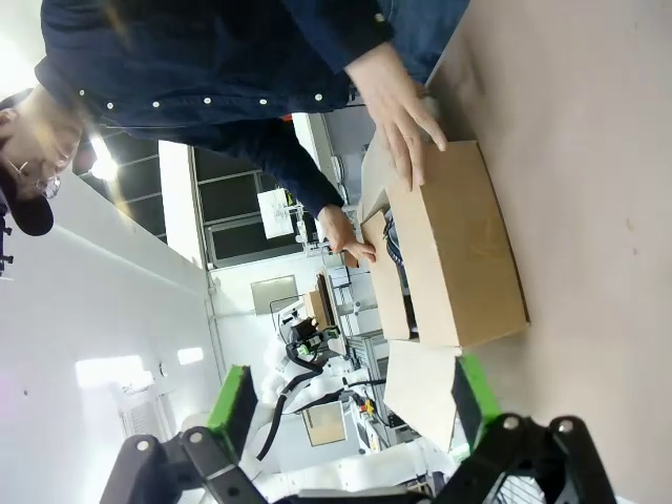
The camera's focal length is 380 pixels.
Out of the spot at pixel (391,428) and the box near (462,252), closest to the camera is the box near (462,252).
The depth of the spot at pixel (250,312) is 5.25 meters.
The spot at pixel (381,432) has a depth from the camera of 2.43 meters.
